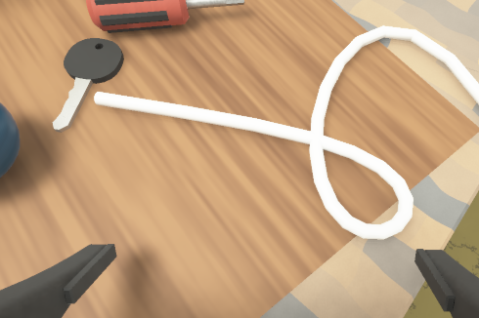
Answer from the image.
Q1. From the gripper's perspective, how far above or below its aim is the surface at (107,10)?
A1. 85 millimeters up

Q2. Should the jaws be shifted right to match up with the key?
A2. No

Q3. Along the gripper's pointing direction, would the screwdriver lie beyond a 100 millimeters advance?
A3. No

Q4. Is the robot's tool lined up with the surface at (105,81), allowing 40 millimeters of error?
A4. No

Q5. gripper cam: up or down to line up with the key?
A5. Up

